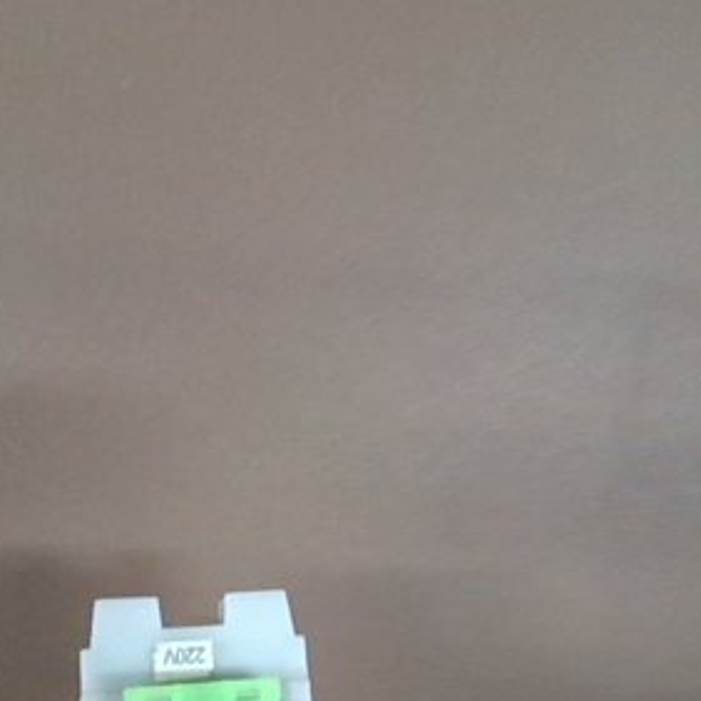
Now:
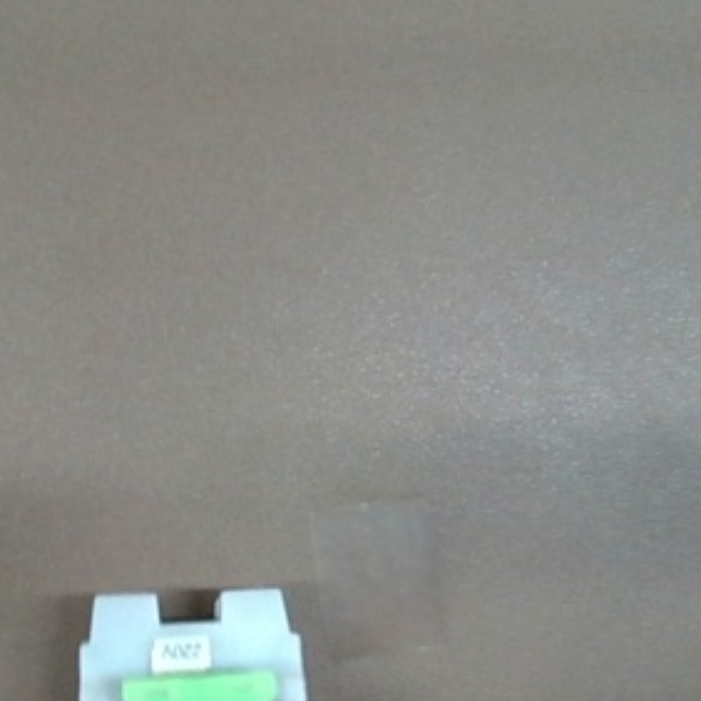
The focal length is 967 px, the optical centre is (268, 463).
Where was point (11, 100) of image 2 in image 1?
out of view
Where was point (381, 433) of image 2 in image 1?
[248, 561]
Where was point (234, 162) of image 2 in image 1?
[159, 344]
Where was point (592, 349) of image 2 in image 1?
[426, 512]
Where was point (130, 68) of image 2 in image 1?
[86, 265]
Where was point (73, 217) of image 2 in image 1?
[30, 376]
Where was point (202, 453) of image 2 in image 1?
[109, 562]
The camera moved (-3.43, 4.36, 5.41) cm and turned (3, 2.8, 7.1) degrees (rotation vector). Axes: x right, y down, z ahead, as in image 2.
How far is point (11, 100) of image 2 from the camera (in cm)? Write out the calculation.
Same point in image 1: out of view, so can't triangulate
Estimated depth ≈ 17.3 cm
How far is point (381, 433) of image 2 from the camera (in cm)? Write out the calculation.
Same point in image 1: (248, 561)
Lens distortion: small
Without the rotation = (248, 561) rotated by (-3, -2.8, -7.1) degrees = (216, 617)
Shift in y = 617 - 433 = 184 px
Pixels from centre = 617 - 463 = 154 px
Depth = (focal length × move down - pixels from centre × move ahead) / shift = (967 × 4.36 - 154 × 5.41) / 184 = (4216.12 - 833.14) / 184 = 3382.98 / 184 = 18.4 cm
